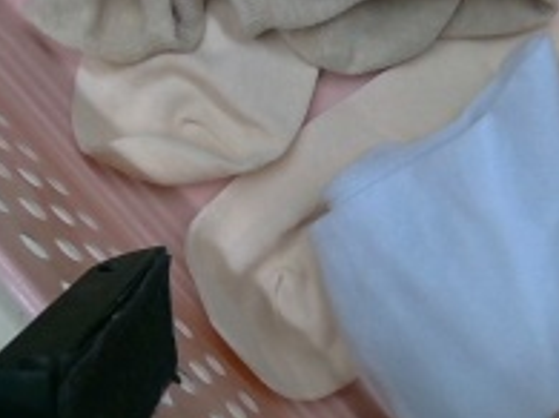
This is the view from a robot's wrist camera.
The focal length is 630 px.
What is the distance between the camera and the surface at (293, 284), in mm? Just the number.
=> 204
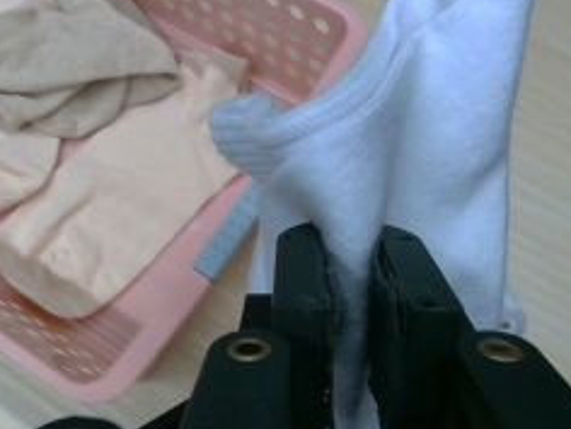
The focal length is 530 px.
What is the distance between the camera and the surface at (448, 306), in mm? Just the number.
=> 72
